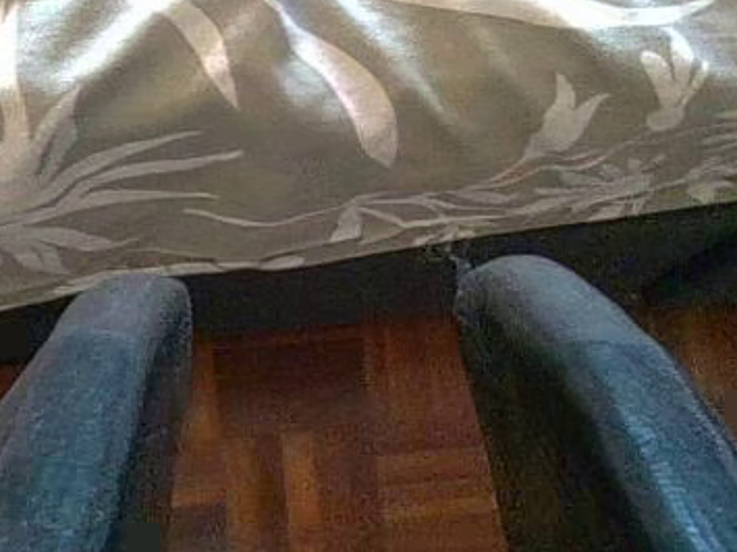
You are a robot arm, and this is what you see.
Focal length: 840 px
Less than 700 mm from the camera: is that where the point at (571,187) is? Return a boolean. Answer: True
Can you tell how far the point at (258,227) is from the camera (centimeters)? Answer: I'd say 43.0 cm.
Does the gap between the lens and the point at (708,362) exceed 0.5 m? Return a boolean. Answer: True
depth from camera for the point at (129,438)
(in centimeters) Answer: Around 6.5 cm.
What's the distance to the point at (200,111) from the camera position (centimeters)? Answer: The point at (200,111) sits about 35.1 cm away.
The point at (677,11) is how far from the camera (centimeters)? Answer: 38.2 cm.
